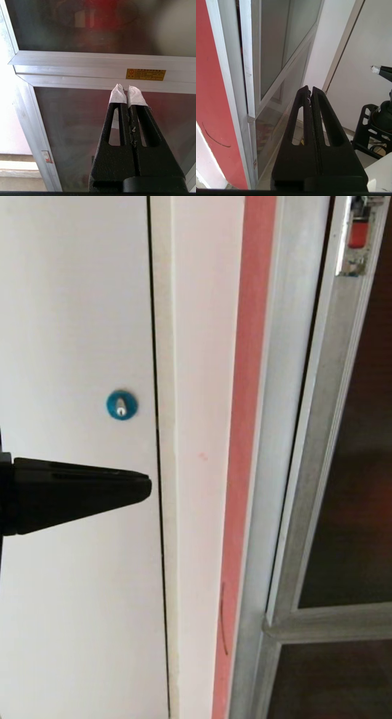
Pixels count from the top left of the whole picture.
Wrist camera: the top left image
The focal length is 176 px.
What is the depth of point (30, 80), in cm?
40.7
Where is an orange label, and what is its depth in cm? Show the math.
Position in the image: (145, 75)
Edges: (126, 74), (164, 75)
Span in pixels = sqrt((164 - 126)**2 + (75 - 74)**2) = 38 px
Physical span ~ 8.7 cm
Depth = focal length * physical span / span in pixels = 176 * 8.7 / 38 = 40.3 cm
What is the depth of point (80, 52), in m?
0.37
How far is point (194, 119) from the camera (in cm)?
49.4
